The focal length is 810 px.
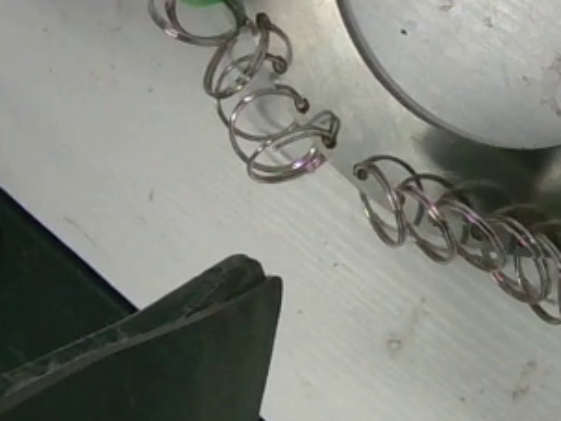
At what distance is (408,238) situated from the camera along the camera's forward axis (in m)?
0.208

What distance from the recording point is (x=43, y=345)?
313 millimetres

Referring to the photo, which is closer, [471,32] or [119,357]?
[119,357]

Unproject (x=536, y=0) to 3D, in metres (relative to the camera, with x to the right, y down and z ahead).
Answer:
(0.055, -0.045, 0.166)

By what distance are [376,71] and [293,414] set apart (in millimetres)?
116

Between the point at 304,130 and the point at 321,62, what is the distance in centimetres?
1.9

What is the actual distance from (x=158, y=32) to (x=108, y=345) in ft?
0.471

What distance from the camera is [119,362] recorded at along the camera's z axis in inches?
3.81

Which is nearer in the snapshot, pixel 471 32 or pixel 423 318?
pixel 471 32

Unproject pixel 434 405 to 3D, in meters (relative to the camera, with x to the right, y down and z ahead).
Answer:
(0.043, 0.054, 0.224)

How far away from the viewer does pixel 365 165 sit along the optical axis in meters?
0.205

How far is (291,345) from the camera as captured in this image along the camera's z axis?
24.6cm

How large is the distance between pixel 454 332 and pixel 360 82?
2.77 inches

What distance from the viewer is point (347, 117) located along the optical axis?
20.4cm

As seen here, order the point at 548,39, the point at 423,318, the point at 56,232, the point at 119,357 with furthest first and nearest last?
the point at 56,232, the point at 423,318, the point at 548,39, the point at 119,357

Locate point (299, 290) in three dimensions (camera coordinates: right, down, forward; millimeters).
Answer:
(6, 23, 236)

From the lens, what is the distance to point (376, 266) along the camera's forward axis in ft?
0.713

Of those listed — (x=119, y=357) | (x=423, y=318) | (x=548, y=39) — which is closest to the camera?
(x=119, y=357)

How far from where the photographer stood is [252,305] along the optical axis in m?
0.137

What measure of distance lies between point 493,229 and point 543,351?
35 millimetres

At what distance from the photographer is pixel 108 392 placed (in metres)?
0.088

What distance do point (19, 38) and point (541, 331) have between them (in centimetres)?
17.8

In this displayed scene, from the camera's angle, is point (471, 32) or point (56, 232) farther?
point (56, 232)
